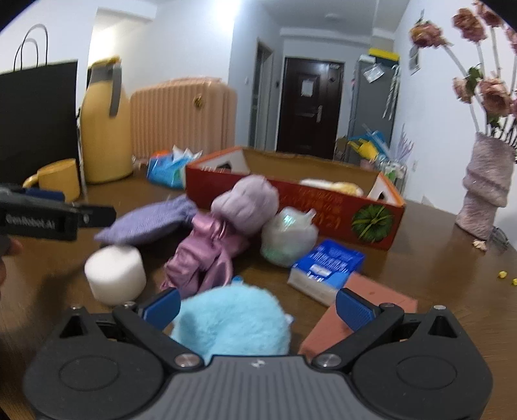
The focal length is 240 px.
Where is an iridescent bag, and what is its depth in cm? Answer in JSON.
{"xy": [287, 236], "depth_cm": 24.1}
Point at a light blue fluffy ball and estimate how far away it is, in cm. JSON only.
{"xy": [232, 323], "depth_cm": 14.3}
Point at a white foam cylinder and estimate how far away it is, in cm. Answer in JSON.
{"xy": [114, 278], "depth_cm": 17.9}
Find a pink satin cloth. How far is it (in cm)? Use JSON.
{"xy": [203, 258], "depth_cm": 19.0}
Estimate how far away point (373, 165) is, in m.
2.069
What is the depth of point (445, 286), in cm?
24.2
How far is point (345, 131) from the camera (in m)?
4.152
